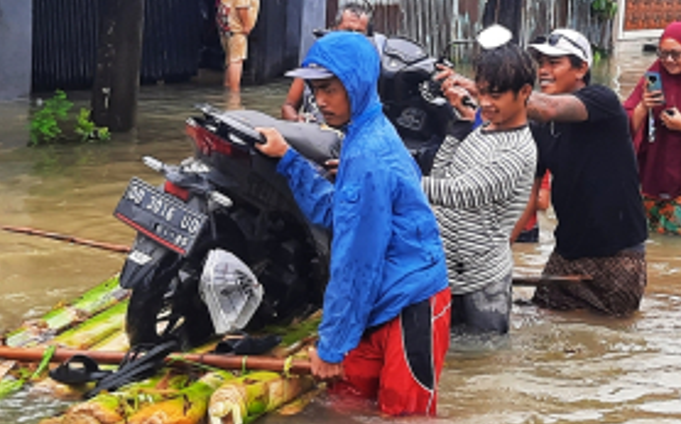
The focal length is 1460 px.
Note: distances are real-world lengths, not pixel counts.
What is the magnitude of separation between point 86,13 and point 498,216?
9.92 meters

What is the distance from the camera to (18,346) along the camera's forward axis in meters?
5.41

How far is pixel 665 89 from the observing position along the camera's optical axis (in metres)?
8.59

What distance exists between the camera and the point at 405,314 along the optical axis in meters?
4.94

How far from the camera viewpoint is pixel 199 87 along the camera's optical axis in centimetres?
1625

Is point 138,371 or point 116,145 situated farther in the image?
point 116,145

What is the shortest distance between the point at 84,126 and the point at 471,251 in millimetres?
6282

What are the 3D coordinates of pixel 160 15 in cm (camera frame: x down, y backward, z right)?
(-218, -1620, -201)

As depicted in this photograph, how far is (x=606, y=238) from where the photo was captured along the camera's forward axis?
6.75 meters

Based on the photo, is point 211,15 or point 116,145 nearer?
point 116,145

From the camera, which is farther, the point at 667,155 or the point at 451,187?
the point at 667,155

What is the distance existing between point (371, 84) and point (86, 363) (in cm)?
138

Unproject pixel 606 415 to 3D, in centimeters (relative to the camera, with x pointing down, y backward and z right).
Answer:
(74, -541, 97)

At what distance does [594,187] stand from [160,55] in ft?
33.8

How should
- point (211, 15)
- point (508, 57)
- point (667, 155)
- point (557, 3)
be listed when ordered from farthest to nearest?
1. point (557, 3)
2. point (211, 15)
3. point (667, 155)
4. point (508, 57)

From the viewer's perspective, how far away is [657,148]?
8.71 meters

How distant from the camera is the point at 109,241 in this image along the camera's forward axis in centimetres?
829

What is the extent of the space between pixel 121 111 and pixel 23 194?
275 centimetres

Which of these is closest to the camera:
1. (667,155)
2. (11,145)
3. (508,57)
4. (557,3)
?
(508,57)

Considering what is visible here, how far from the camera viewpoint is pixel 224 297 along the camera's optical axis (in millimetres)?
5163

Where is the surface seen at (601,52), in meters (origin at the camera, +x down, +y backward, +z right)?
(-2.50, -23.08, 4.08)

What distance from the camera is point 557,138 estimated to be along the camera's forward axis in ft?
22.0

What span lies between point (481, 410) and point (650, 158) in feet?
12.3
